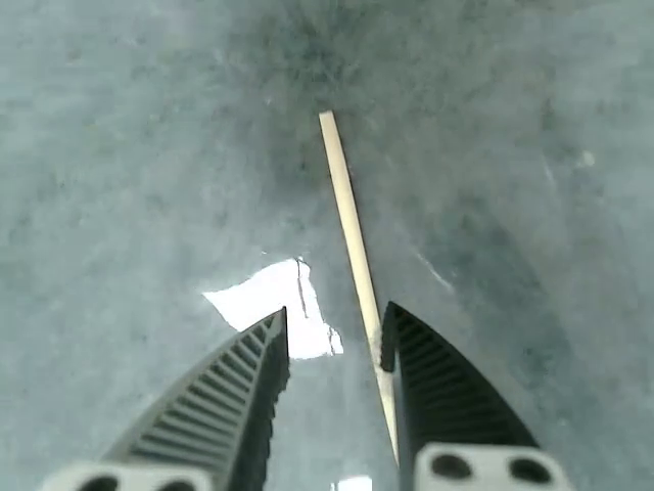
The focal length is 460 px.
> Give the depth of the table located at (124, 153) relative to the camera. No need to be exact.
15 cm.
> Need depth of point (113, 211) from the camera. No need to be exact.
16 cm.
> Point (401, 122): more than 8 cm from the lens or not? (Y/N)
Y.
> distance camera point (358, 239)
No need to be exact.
16 cm.
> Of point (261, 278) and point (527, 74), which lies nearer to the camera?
Point (527, 74).
